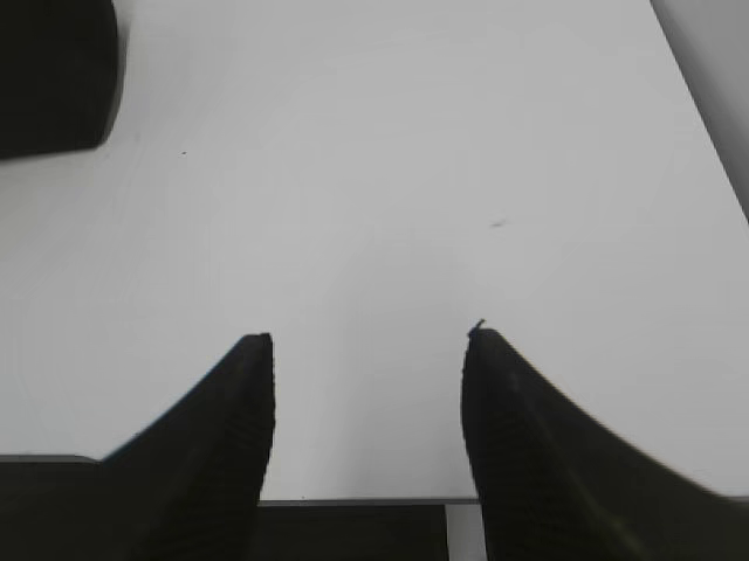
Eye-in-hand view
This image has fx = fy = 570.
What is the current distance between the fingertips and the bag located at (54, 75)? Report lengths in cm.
About 36.1 centimeters.

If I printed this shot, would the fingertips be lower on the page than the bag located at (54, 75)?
Yes.

